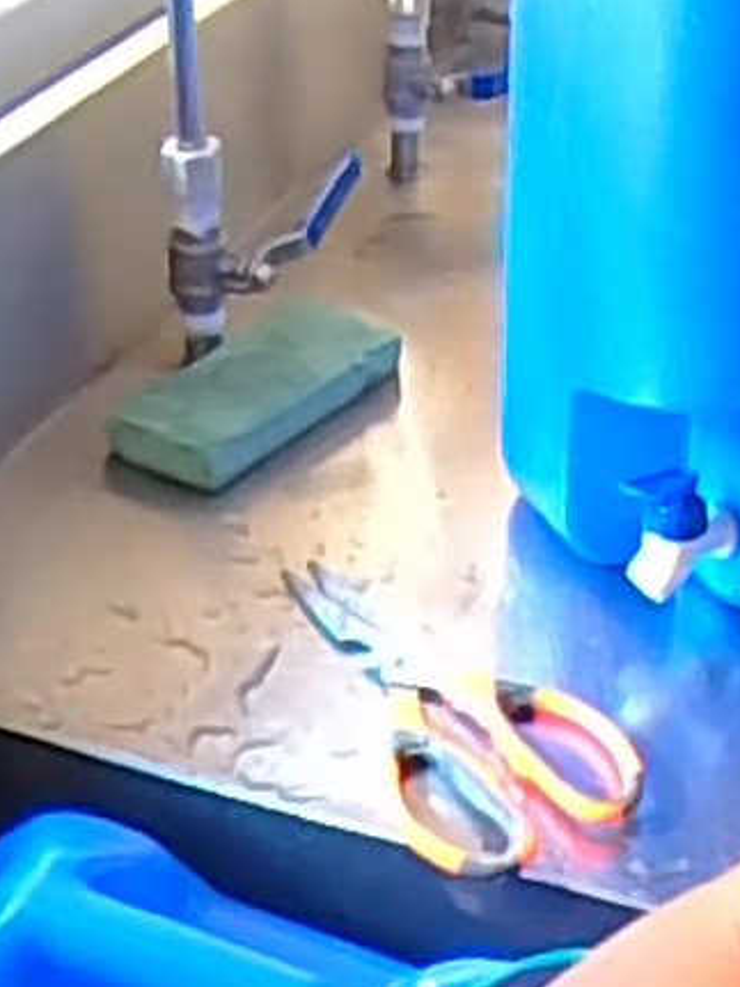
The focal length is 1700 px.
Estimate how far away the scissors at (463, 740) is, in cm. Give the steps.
Edges: (285, 589), (644, 776)
Actual size across the view ≈ 16.4 cm
Size in the image = √((644 − 285)² + (776 − 589)²) = 405 px
Depth = focal length × actual size ÷ size in the image = 1700 × 16.4 ÷ 405 = 68.8 cm
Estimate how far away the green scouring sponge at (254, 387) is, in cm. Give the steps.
Edges: (132, 470), (371, 321)
Actual size across the view ≈ 14.1 cm
Size in the image = √((371 − 132)² + (470 − 321)²) = 282 px
Depth = focal length × actual size ÷ size in the image = 1700 × 14.1 ÷ 282 = 85.0 cm
